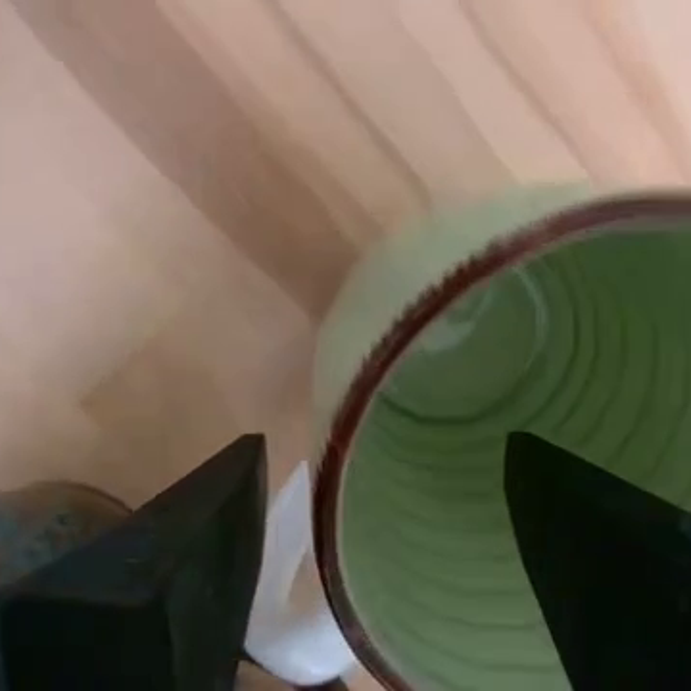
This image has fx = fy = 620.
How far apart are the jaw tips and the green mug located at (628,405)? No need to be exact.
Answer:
0.05 meters
